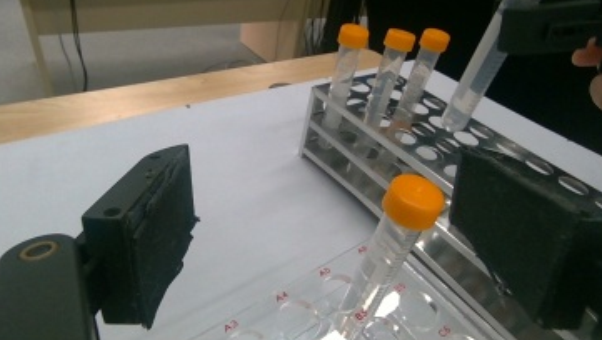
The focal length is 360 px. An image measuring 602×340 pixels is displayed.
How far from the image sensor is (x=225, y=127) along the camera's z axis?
364 millimetres

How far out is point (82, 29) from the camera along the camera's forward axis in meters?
1.287

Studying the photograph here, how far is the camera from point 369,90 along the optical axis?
0.312 metres

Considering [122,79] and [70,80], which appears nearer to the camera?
[70,80]

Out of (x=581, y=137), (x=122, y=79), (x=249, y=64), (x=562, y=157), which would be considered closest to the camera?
(x=562, y=157)

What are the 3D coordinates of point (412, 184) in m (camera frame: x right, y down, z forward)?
(0.043, 0.005, 0.142)

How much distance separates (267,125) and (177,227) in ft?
1.004

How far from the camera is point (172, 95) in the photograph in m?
0.432

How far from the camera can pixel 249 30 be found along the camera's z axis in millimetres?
2218

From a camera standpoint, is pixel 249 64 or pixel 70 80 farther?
pixel 249 64

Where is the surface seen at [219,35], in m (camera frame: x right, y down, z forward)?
(-0.553, -0.906, 2.398)

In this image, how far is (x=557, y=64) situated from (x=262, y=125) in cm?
94.8

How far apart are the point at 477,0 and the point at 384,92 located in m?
1.012

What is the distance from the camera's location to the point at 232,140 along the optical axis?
34.8 centimetres

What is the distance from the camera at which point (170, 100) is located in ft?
1.387

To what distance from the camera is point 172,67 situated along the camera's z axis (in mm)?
1947
